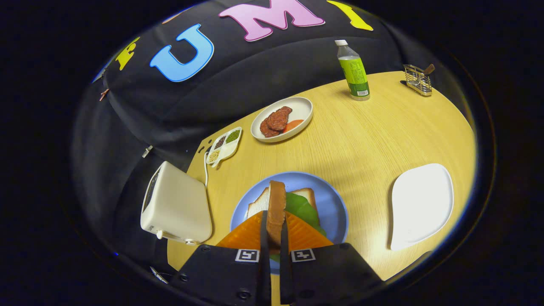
[request] Distance of point (361,202) from camera < 0.082m? Reply YES or NO.
[reply] NO.
[request] Camera-wise, point (324,86) or point (181,205), which is closer? Tell me briefly.
[reply] Between point (181,205) and point (324,86), the nearer to the camera turns out to be point (181,205).
[request] Between point (227,249) and point (361,202), how far is it in m? No need to be exact. Tell me briefly.
[reply] In the real scene, point (361,202) and point (227,249) are separated by 0.19m, point to point.
[request] What distance is point (227,249) from the camera at in m? No need to be exact. Tell me briefly.
[reply] The range from the camera to point (227,249) is 0.07m.
[request] Is point (284,128) or is point (223,115) the farther one from the camera? Tell me briefly.
[reply] Between point (284,128) and point (223,115), the object deeper in the scene is point (223,115).
[request] How far into the scene is point (252,201), counting from the camera in m? No need to be exact. Tell me briefly.
[reply] The range from the camera to point (252,201) is 0.25m.
[request] Measure how far point (324,86) and point (252,201) are from each other. Report lengths in m. No need to be exact. Tell me briefly.
[reply] The actual distance between point (324,86) and point (252,201) is close to 0.53m.
